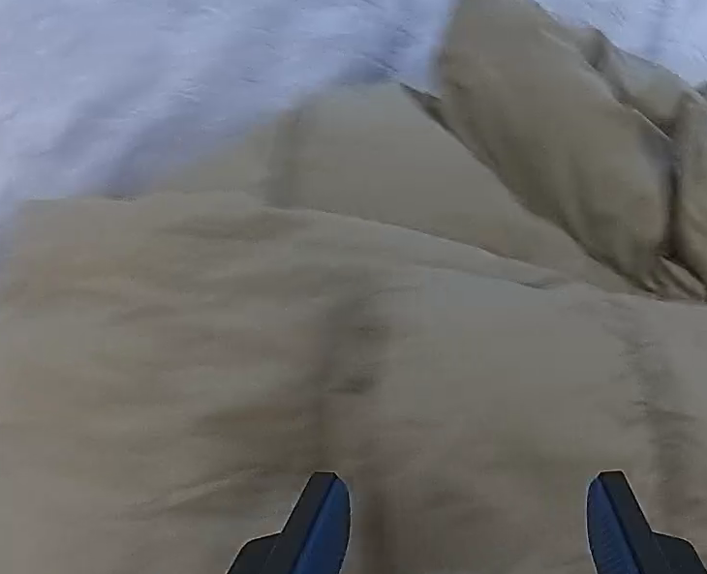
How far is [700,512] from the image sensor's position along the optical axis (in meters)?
0.167

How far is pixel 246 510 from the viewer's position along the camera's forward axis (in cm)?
15.8

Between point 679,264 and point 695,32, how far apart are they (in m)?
0.265

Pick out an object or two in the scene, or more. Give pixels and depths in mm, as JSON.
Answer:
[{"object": "lilac bedspread", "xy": [27, 78], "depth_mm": 295}, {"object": "tan puffer jacket", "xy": [511, 349], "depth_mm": 179}]

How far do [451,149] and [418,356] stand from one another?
85 millimetres

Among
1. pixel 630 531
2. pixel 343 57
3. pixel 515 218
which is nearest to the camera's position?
pixel 630 531

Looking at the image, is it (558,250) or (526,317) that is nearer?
(526,317)

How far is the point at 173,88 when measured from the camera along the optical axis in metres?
0.289

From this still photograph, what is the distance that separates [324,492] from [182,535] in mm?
78

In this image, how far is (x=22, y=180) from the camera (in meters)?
0.258

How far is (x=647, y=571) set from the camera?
0.074m

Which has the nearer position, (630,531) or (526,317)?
(630,531)

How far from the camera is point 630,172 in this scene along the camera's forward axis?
221 mm

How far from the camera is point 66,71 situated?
0.298 m

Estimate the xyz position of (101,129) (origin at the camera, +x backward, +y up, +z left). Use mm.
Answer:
(-274, 78, 128)

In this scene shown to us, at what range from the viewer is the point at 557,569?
0.154 m

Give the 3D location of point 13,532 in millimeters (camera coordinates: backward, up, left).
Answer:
(-158, -73, 112)

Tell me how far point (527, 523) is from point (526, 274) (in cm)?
8.2
